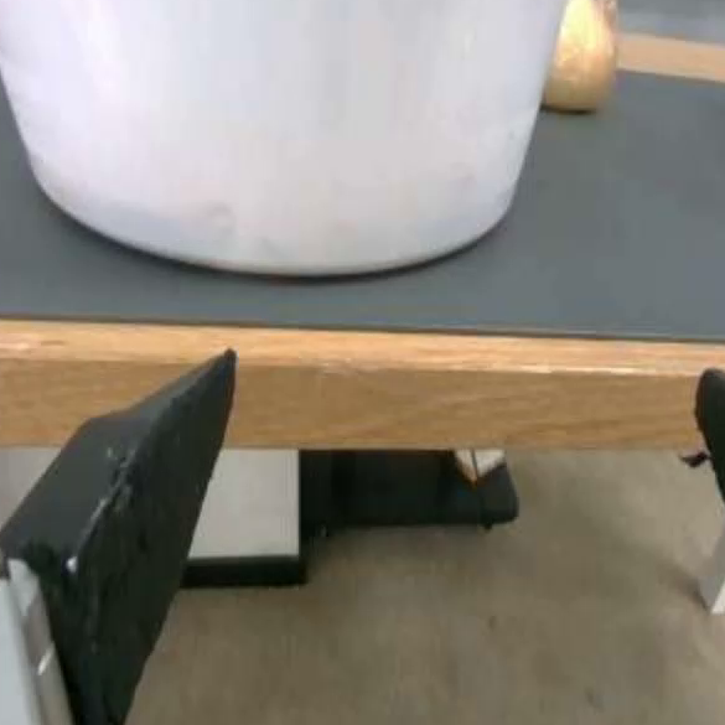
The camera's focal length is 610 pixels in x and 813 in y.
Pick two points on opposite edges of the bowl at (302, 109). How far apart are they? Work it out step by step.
Real size ≈ 18.1 cm
Edge pixels: (11, 109), (538, 109)
Apparent size = 538 − 11 = 527 px
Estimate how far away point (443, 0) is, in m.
0.176
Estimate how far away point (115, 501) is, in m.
0.085
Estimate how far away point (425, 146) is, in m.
0.195
